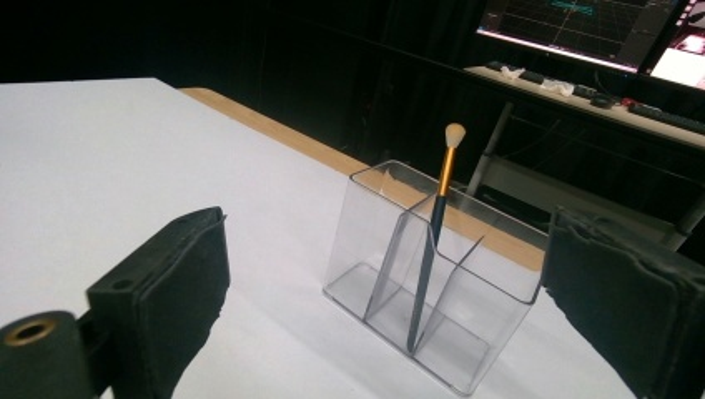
Input: What's the camera depth reading for the brush in inches? Return JSON.
Output: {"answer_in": 9.9}
Input: Which object lies further away from the lens, the organizer or the monitor @ (602, 34)? Return JSON.
Output: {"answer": "monitor"}
Input: Estimate the true distance between the brush @ (454, 130) and the organizer @ (486, 255). Answer in inches. Return JSON.
Output: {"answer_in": 3.6}
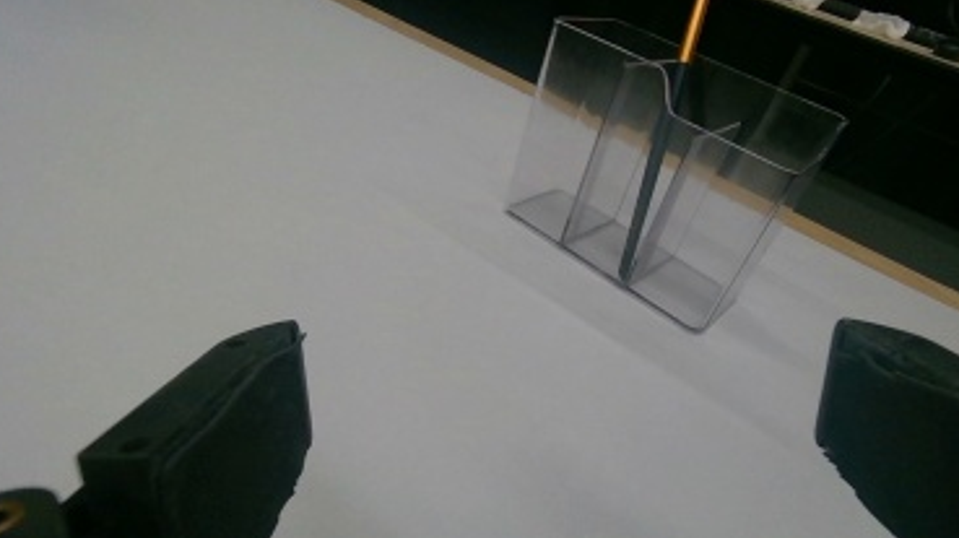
Input: What's the camera depth reading for the organizer in inches? Return JSON.
Output: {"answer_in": 9.7}
